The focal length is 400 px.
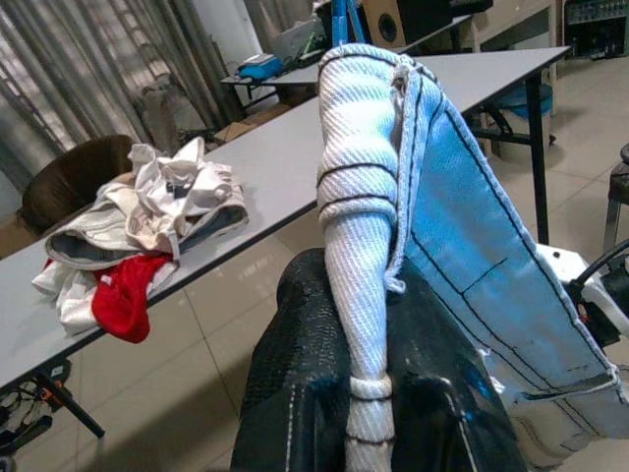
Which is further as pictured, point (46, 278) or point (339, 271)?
point (46, 278)

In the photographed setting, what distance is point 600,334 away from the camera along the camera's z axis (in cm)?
32.2

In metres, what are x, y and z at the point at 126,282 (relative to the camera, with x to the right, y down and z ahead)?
(-0.321, 0.075, 0.664)

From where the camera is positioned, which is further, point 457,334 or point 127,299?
point 127,299

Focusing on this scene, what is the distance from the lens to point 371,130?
0.074 meters

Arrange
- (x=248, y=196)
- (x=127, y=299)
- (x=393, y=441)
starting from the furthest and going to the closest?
(x=248, y=196) > (x=127, y=299) > (x=393, y=441)

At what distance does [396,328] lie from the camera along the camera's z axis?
6.5 centimetres

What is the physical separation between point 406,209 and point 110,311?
0.674 meters

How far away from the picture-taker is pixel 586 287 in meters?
0.307

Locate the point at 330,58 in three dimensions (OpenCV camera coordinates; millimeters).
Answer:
(3, -37, 81)

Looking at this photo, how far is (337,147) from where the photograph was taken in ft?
0.232

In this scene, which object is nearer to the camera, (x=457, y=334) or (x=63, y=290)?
(x=457, y=334)

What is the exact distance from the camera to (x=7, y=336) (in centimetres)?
72.8

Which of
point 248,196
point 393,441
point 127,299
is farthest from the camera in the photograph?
point 248,196

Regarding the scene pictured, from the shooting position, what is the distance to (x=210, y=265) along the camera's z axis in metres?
0.705

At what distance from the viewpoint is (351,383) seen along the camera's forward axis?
0.061 metres

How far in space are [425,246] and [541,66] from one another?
1.073 m

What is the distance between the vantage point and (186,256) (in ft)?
2.424

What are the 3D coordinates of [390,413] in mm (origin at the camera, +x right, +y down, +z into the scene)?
(11, 27, 60)

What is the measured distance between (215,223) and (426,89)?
71.9cm

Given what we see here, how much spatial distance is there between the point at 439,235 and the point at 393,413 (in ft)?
0.183

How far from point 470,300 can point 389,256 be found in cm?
6.2

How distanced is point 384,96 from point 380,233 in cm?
3.0
